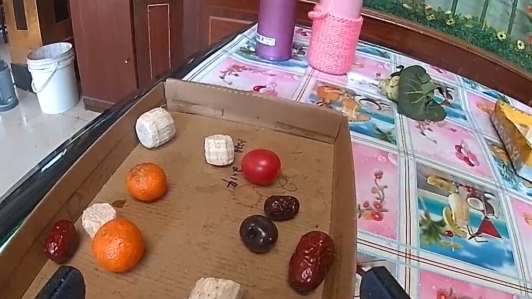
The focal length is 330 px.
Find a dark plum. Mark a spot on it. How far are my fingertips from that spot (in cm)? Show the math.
Where the fingertips would meet: pixel (222, 257), depth ≈ 13.1 cm
Dark plum: pixel (259, 233), depth ≈ 21.9 cm
Forward = object depth - fingertip depth = 21.9 - 13.1 = 8.8 cm
Right of the fingertips ≈ 2.5 cm
Down from the fingertips ≈ 0.7 cm
Total distance = √(forward² + right² + down²) = √(8.8² + 2.5² + 0.7²) = 9.2 cm
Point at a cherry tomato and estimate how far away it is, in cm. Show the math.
Position in the image: (260, 165)
Edge pixels: (240, 167), (281, 167)
Size in the image = 281 - 240 = 41 px
Real size ≈ 3.4 cm
Depth = focal length × real size / size in the image = 330 × 3.4 / 41 = 27.4 cm
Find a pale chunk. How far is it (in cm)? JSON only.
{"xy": [97, 218], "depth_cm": 22.5}
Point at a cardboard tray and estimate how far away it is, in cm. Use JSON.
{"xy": [341, 187], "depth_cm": 26.7}
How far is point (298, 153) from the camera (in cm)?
32.4
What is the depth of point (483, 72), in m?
1.02
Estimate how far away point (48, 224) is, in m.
0.21
